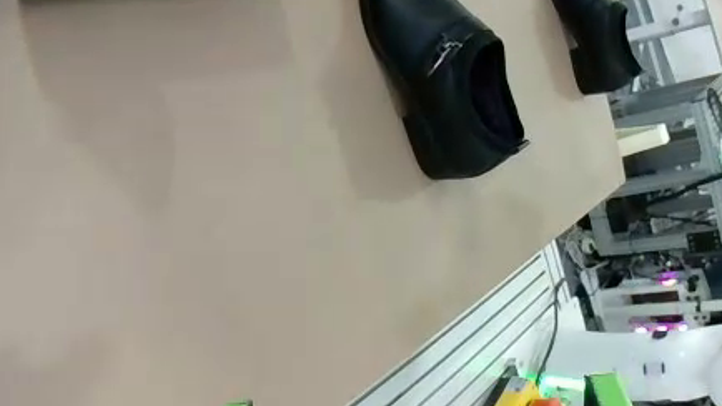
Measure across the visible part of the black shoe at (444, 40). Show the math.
Actual size ≈ 10.4 cm
Opposite edges: (383, 66), (483, 25)
Apparent size = √((483 − 383)² + (66 − 25)²) = 108 px
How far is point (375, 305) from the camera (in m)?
0.53
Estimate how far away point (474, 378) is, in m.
0.84
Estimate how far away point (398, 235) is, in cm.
56.1
